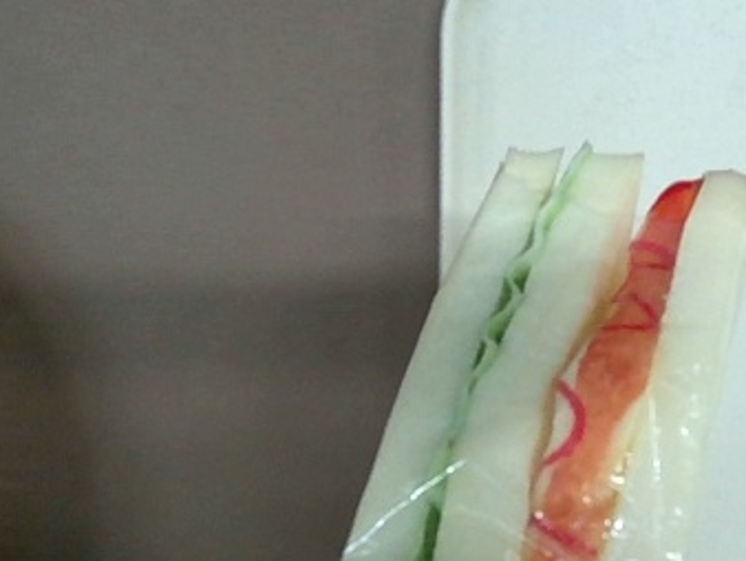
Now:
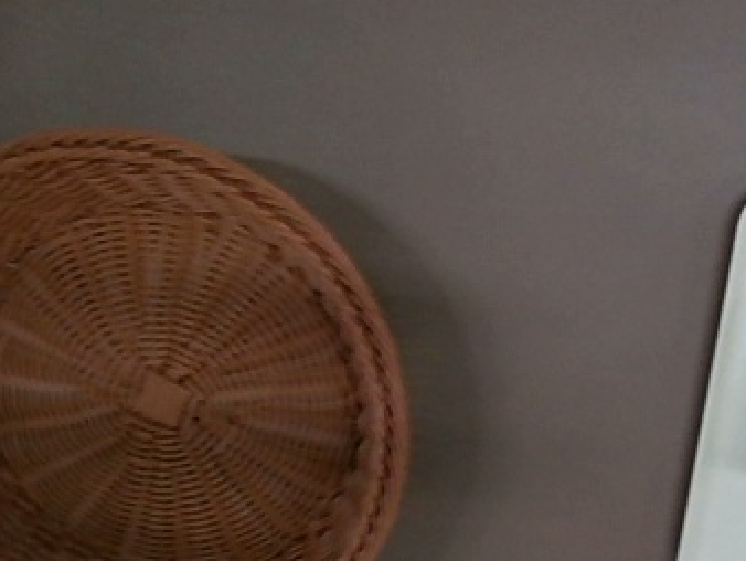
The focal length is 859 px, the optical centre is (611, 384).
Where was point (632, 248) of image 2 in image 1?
[273, 95]
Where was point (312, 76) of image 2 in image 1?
out of view
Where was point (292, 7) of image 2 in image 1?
out of view
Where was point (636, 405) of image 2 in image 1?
[331, 374]
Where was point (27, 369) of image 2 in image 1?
out of view
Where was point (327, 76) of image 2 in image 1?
out of view
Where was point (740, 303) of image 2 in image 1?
[478, 176]
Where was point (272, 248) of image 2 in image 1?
out of view
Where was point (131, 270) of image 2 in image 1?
out of view
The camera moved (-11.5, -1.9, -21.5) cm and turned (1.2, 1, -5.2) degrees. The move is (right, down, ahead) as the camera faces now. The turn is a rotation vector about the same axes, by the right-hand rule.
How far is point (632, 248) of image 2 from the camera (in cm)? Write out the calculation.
Match in image 1: (273, 95)
Lens distortion: small
Without the rotation = (273, 95) rotated by (-1.2, -1, 5.2) degrees = (285, 83)
Shift in x = 285 − 632 = -347 px
Pixels from centre = 285 − 611 = -326 px
Depth = (focal length × move right − pixels from centre × move ahead) / shift = (859 × (-11.5) − (-326) × (-21.5)) / (-347) = (-9878.5 − 7009) / (-347) = -16887.5 / (-347) = 48.7 cm
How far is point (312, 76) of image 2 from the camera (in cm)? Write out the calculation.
Match in image 1: out of view, so can't triangulate
Estimated depth ≈ 46.3 cm
